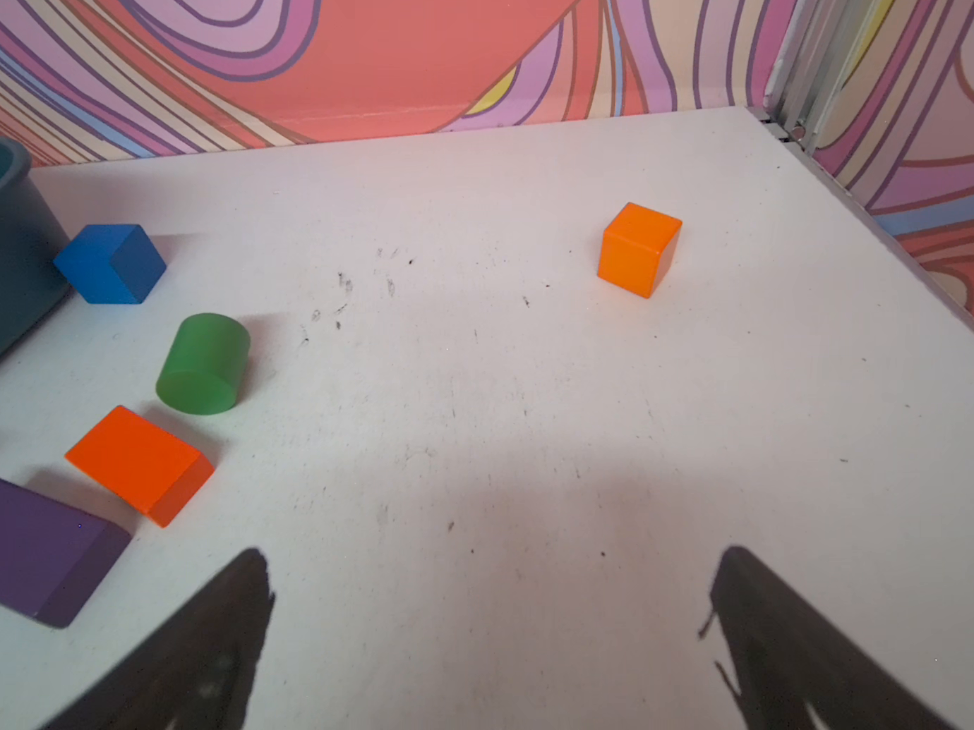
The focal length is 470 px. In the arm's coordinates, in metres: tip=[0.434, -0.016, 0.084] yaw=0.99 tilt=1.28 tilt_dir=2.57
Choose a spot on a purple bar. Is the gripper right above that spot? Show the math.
Purple bar: pixel (16, 546)
Spot straight below the gripper: (497, 671)
Error right in the picture ~ -0.169 m
Error up in the picture ~ 0.031 m
Picture right, in the arm's axes = (cos(yaw), sin(yaw)) = (cos(0.99), sin(0.99)) = (0.549, 0.836)
Picture up, in the arm's axes = (-sin(yaw), cos(yaw)) = (-0.836, 0.549)
Move = error right * picture right + error up * picture up = -0.169 * (0.549, 0.836) + 0.031 * (-0.836, 0.549) = (-0.119, -0.124) m
New position = tip + move = (0.434, -0.016) + (-0.119, -0.124) = (0.315, -0.140) m
Distance to move = sqrt((-0.119)**2 + (-0.124)**2) = 0.172 m
Lined up (within 0.02 m)? 0.172 >= 0.02, so no
